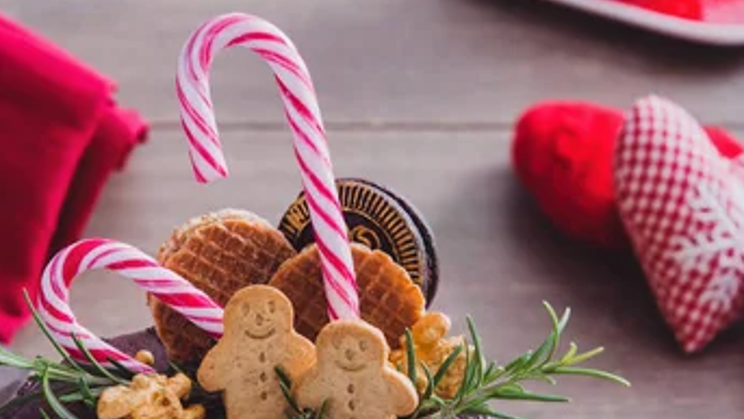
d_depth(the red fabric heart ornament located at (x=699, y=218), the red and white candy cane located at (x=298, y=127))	19.7 centimetres.
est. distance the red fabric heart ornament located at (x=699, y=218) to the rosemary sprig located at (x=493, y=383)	15.9 centimetres.
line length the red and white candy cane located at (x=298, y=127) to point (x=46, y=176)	23.6 centimetres.
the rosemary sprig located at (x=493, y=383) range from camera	84.4 centimetres.
